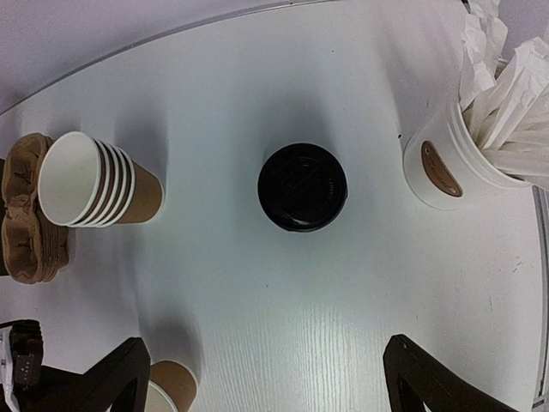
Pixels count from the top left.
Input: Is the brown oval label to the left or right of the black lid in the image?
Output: Right.
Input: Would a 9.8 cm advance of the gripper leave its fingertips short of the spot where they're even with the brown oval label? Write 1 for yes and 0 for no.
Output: 1
